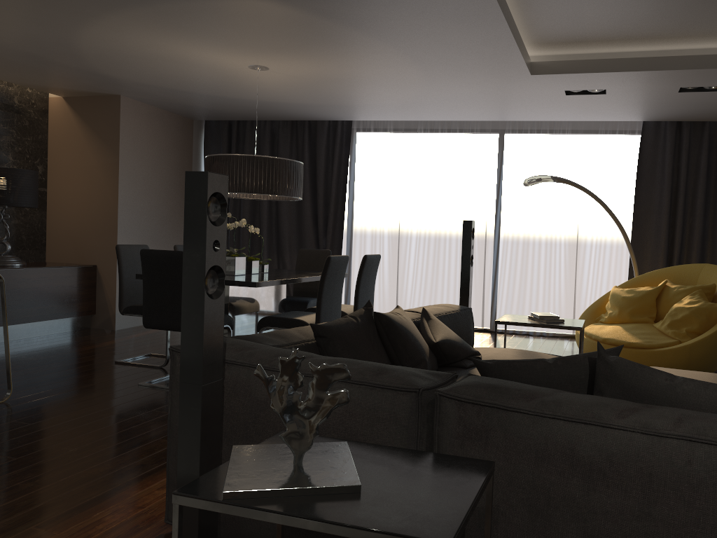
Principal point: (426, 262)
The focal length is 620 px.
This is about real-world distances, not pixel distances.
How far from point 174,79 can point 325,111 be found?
66.2 inches

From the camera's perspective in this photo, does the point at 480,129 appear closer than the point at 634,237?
No

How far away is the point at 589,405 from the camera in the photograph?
1.65 meters

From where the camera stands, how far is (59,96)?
22.1 ft

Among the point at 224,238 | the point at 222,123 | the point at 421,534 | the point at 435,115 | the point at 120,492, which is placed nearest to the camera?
the point at 421,534

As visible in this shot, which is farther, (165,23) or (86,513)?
(165,23)

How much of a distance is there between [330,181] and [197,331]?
629cm

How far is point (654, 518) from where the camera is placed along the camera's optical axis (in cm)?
147

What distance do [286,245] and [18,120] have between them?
3.12 metres

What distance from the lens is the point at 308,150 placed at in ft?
25.4

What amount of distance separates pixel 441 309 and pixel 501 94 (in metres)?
2.67

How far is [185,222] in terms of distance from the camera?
168 cm

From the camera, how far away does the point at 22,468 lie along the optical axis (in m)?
2.78

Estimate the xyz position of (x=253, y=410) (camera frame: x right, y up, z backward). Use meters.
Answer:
(-0.57, -0.49, -2.04)

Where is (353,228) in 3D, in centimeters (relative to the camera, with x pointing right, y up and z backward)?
(-93, 45, -789)

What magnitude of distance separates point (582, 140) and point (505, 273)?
1.83m

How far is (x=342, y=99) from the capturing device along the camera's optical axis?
20.5 ft

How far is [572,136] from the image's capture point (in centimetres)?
735

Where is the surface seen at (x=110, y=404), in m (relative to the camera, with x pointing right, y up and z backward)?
(-1.97, -0.88, -3.85)

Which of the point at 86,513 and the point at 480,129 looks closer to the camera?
the point at 86,513

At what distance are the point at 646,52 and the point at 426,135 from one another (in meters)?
3.28

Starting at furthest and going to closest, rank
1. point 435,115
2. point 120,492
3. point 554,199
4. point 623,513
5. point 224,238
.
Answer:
1. point 554,199
2. point 435,115
3. point 120,492
4. point 224,238
5. point 623,513

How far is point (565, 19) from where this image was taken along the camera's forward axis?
14.1ft
